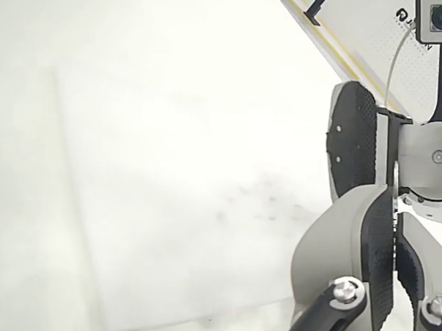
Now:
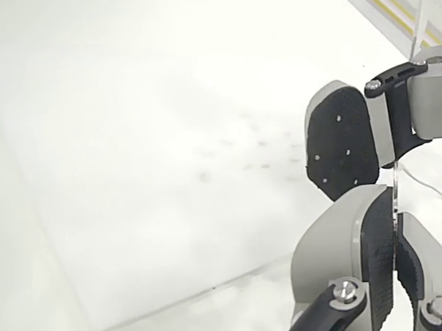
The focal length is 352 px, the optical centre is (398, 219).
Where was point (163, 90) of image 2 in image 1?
[190, 134]
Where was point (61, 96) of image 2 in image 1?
[105, 124]
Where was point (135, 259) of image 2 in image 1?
[156, 282]
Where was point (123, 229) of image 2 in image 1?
[148, 254]
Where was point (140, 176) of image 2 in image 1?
[166, 207]
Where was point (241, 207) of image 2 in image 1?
[245, 247]
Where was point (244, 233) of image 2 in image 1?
[246, 271]
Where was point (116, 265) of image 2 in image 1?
[140, 286]
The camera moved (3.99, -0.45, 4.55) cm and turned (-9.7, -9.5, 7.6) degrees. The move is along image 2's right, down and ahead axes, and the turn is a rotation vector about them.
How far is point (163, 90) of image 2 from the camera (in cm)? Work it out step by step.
Same point in image 1: (190, 134)
Lens distortion: too large to triangulate
Estimated depth ≈ 25.9 cm
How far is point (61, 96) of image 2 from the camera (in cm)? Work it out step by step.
Same point in image 1: (105, 124)
Lens distortion: too large to triangulate
Estimated depth ≈ 20.8 cm
